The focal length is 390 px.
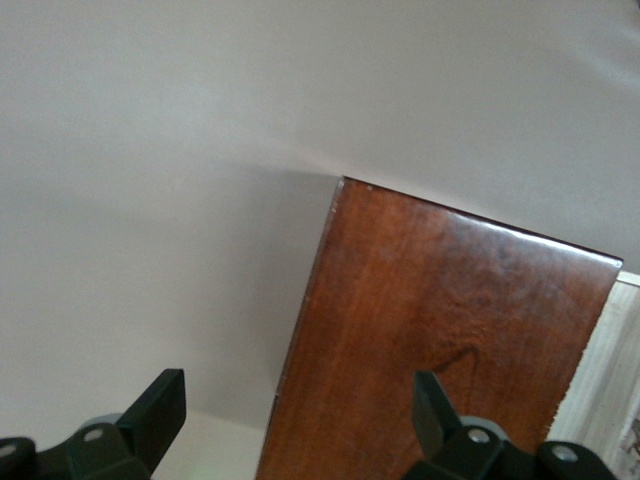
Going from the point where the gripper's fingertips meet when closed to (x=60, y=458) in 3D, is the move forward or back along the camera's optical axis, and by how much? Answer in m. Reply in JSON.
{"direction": "back", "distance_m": 0.063}

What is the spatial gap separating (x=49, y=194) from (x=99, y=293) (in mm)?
159

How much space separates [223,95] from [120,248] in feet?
0.875

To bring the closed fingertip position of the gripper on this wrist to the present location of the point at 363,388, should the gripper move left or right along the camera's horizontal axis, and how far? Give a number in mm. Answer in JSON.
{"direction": "right", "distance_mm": 48}

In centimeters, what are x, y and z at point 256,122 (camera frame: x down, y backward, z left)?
(-16.8, -53.2, 9.2)

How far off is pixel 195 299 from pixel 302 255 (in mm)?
173

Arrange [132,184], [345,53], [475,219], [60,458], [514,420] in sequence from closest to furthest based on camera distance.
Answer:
[60,458] < [475,219] < [514,420] < [345,53] < [132,184]

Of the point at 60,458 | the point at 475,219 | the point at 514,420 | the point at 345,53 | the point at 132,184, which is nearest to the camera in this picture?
the point at 60,458

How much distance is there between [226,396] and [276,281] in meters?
0.202

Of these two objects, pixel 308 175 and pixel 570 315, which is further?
pixel 308 175

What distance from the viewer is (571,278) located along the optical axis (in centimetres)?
34.1

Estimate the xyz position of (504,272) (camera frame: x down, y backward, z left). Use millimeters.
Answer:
(25, -342, -161)

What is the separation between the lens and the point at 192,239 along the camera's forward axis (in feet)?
1.837

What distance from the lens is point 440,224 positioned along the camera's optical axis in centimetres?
33.7

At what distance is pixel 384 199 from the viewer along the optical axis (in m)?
0.336

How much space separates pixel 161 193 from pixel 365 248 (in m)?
0.348

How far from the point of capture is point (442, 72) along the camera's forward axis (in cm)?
51.4

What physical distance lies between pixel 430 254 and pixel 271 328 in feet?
1.032

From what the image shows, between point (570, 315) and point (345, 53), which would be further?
point (345, 53)

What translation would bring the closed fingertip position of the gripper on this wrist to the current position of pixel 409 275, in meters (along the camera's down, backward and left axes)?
(-0.035, -0.181, -0.087)

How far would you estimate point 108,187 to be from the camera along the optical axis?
551 mm

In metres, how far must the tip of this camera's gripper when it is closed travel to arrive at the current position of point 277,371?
0.448

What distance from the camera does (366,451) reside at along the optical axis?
37.5 cm

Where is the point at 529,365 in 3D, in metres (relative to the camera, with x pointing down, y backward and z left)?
(0.112, -0.356, -0.191)

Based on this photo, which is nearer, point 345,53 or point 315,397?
point 315,397

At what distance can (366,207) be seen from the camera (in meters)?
0.337

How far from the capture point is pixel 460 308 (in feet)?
1.144
